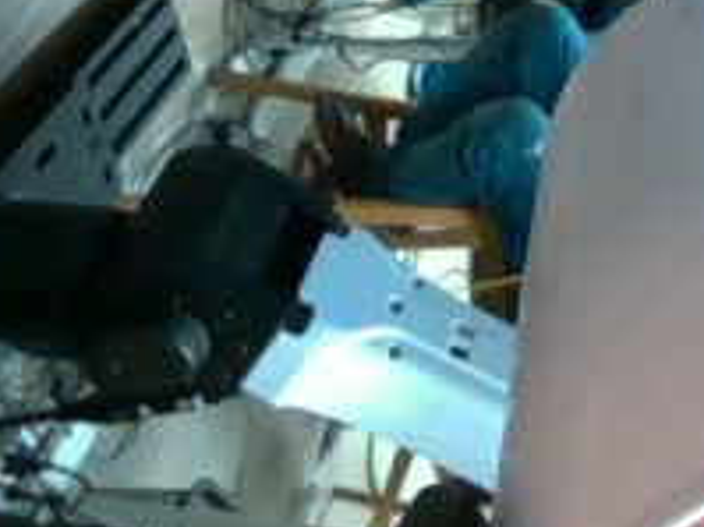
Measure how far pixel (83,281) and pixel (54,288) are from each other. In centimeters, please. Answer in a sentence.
Taking depth into account, pixel (83,281) and pixel (54,288) are 1.3 centimeters apart.
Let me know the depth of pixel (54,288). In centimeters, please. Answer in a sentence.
Pixel (54,288) has a depth from the camera of 44.8 centimeters.
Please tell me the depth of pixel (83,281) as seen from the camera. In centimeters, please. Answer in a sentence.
Pixel (83,281) is at a depth of 44.2 centimeters.
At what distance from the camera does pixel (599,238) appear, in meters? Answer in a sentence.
Along the camera's viewing axis, pixel (599,238) is 0.089 meters out.
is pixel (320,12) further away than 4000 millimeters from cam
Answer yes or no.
no
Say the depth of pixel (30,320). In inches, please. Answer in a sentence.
The estimated depth of pixel (30,320) from the camera is 17.9 inches.
